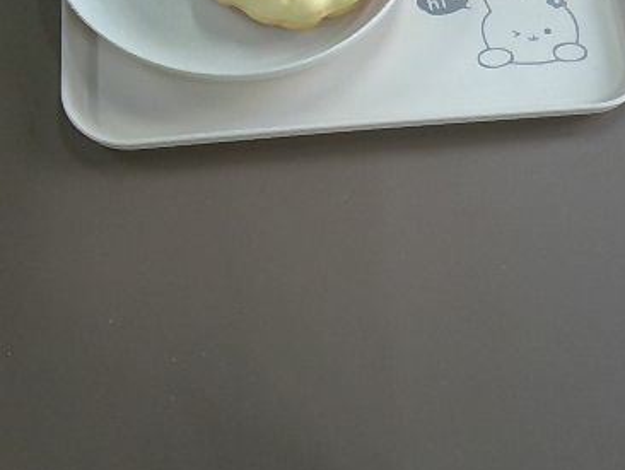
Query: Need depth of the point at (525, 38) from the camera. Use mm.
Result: 435 mm
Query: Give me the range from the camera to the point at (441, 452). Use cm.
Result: 35.8 cm
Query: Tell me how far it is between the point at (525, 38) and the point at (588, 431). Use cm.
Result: 21.4 cm
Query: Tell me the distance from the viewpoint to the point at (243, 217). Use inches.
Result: 16.0 in
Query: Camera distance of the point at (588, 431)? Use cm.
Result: 35.8 cm
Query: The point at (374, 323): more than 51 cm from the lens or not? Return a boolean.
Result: False
